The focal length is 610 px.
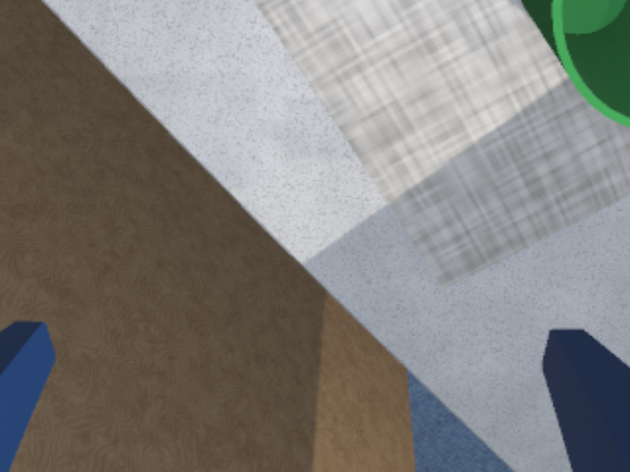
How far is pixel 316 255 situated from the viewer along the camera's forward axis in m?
0.305

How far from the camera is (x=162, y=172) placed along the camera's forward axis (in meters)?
0.906

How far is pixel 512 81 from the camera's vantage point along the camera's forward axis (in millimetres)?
255

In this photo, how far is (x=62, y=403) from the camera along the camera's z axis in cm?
52.0

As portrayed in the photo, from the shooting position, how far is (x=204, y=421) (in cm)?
66.3

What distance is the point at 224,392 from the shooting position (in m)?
0.723

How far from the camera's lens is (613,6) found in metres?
0.229

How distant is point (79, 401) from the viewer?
539 mm

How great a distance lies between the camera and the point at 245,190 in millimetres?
290

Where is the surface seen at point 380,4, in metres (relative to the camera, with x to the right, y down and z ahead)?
(0.026, -0.097, 0.243)
